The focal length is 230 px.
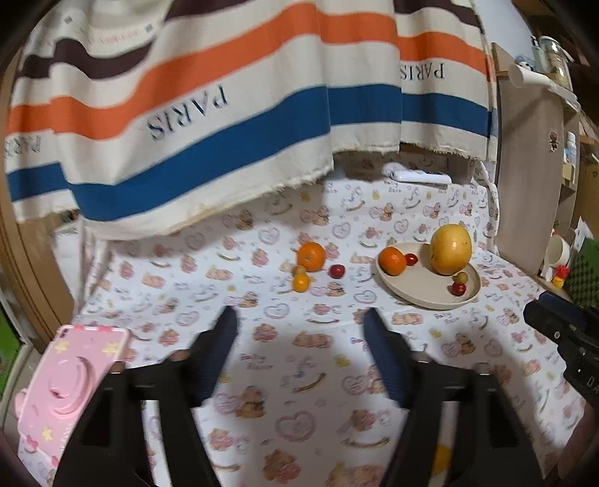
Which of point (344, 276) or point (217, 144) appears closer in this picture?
point (217, 144)

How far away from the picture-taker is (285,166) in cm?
27.4

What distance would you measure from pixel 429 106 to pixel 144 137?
19.24 inches

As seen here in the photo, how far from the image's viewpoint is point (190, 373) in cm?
6.9

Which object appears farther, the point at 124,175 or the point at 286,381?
the point at 124,175

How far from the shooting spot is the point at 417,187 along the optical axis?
0.404m

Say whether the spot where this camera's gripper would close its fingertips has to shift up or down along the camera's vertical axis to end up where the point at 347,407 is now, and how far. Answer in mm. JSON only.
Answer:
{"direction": "down", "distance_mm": 115}

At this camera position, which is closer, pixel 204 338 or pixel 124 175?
pixel 204 338

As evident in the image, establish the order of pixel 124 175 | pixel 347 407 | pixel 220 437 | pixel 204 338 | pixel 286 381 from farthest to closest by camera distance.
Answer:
pixel 124 175 → pixel 286 381 → pixel 347 407 → pixel 220 437 → pixel 204 338

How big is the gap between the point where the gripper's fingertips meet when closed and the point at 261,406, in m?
0.131

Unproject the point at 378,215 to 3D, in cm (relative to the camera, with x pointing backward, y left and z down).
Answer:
(-41.8, -15.4, -6.7)

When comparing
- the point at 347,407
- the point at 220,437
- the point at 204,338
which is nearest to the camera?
the point at 204,338

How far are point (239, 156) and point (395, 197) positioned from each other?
294mm

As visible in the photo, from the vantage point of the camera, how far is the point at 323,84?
22.9cm

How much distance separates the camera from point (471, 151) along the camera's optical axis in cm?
32.2

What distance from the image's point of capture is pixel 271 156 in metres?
0.282

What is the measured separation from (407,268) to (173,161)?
0.422 meters

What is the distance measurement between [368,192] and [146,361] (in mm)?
437

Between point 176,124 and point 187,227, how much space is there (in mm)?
177

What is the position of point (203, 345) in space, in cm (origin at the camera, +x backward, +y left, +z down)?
(-8.2, 3.8, 3.9)

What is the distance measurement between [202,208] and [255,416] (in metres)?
0.265

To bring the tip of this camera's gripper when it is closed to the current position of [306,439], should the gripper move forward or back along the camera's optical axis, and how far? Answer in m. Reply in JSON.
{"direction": "forward", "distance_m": 0.020}

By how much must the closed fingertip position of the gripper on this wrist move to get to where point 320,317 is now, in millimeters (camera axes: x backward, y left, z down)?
(-167, -30, 55)

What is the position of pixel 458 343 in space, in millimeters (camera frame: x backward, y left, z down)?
(-226, -206, 120)

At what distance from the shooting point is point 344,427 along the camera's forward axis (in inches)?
6.25

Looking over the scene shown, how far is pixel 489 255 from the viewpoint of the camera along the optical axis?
17.92 inches

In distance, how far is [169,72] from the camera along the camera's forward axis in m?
0.204
